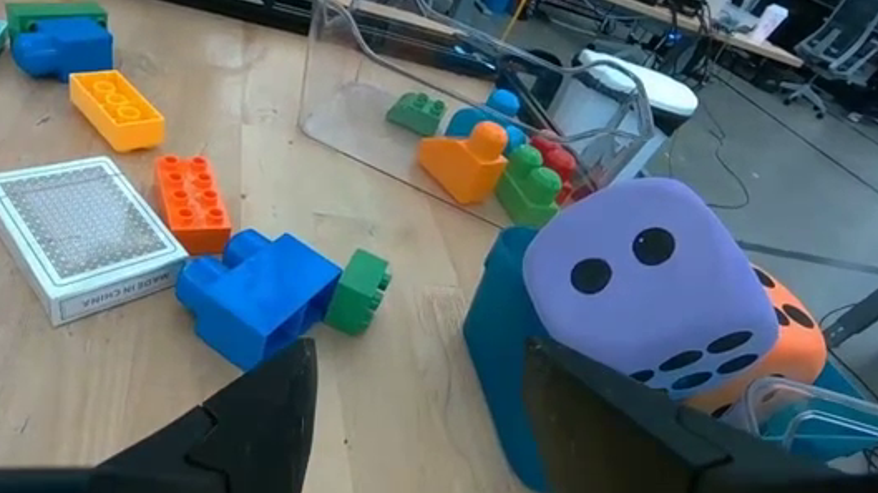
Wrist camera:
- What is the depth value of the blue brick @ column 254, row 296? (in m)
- Around 0.247 meters.
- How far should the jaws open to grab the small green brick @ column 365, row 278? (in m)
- Around 0.023 meters.
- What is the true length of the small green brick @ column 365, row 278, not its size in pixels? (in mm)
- Around 43 millimeters.
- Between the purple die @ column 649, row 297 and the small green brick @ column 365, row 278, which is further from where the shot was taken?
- The small green brick.
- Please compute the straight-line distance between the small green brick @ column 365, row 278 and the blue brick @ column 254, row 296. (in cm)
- Around 6.1 centimeters.
